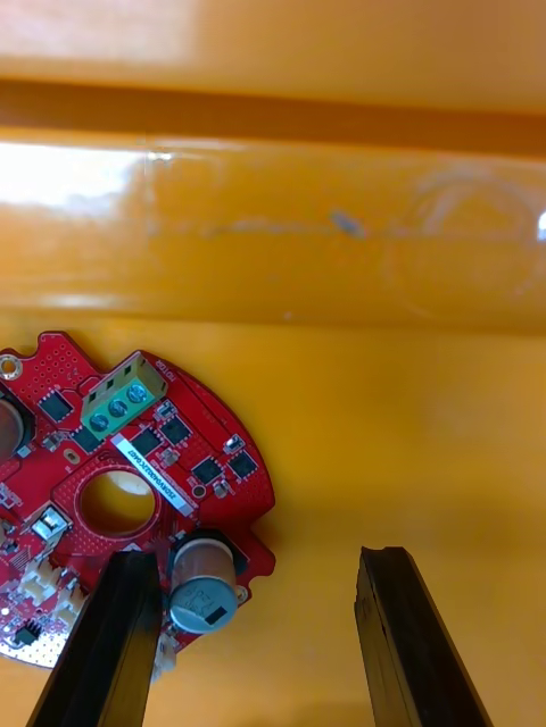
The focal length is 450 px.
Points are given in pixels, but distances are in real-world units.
| Euclidean point column 208, row 441–point column 449, row 287 | 70 mm. |
| 3D distance between point column 39, row 327 and point column 182, row 665 | 116 mm. |
| distance to point column 182, row 665 minus distance to point column 172, row 476 | 28 mm. |
| point column 208, row 441 camera distance | 113 mm. |
| point column 39, row 327 range from camera | 106 mm. |
| viewer distance to point column 245, row 432 | 114 mm. |
| measured depth of point column 117, row 571 | 94 mm. |
